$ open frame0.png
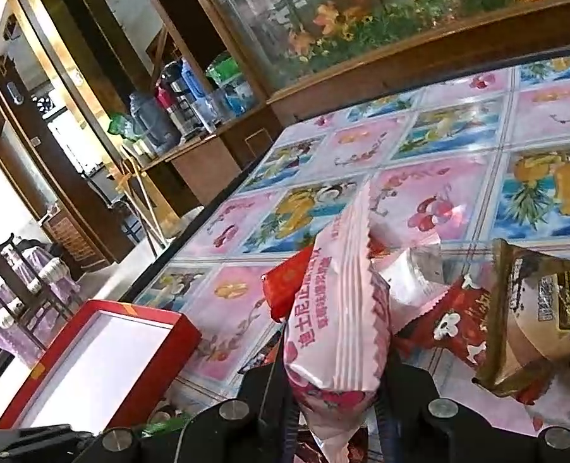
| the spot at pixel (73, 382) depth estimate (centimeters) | 39.3 |
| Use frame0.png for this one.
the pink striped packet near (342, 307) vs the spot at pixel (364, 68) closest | pink striped packet near (342, 307) |
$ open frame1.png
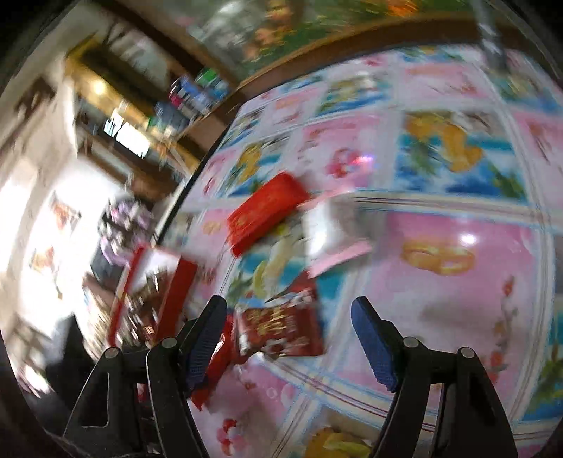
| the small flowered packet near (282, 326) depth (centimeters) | 14.9 |
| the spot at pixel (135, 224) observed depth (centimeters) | 249.5 |
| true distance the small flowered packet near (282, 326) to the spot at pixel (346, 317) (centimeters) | 4.7 |
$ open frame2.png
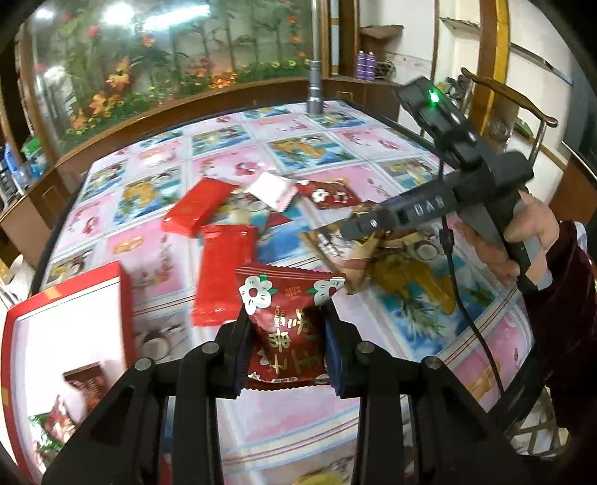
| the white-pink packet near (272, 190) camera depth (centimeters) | 27.2 |
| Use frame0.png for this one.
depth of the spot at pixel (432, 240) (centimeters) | 27.4 |
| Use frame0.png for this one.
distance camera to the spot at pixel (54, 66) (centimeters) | 198.8 |
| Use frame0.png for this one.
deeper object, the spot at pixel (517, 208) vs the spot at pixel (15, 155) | spot at pixel (15, 155) |
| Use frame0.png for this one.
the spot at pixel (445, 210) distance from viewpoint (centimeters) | 29.6 |
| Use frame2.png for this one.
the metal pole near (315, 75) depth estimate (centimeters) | 45.5 |
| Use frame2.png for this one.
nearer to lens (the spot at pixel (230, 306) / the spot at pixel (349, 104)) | spot at pixel (230, 306) |
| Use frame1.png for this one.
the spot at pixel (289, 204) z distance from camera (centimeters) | 21.0 |
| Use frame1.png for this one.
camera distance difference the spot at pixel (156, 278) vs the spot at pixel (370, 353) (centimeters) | 21.9 |
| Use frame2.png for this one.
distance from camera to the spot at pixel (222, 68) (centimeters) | 98.5 |
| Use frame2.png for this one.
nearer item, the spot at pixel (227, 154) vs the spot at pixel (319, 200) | spot at pixel (319, 200) |
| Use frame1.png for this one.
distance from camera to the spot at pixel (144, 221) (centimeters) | 273.3 |
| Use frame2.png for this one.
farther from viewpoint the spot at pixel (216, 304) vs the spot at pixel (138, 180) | spot at pixel (138, 180) |
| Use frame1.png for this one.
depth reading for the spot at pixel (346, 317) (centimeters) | 14.0 |
